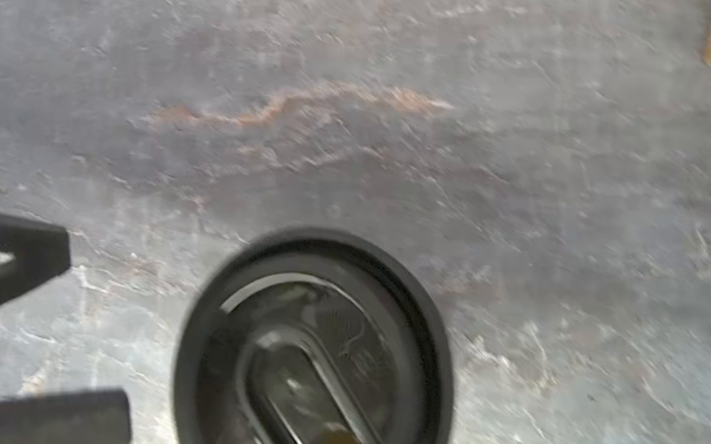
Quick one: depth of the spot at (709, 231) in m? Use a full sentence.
The distance between the lens and the spot at (709, 231) is 0.244 meters.
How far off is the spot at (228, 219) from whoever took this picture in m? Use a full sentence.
The camera sees the spot at (228, 219) at a depth of 0.301 meters.
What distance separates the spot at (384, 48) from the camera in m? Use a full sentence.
Relative to the camera, the spot at (384, 48) sits at a depth of 0.292 meters.
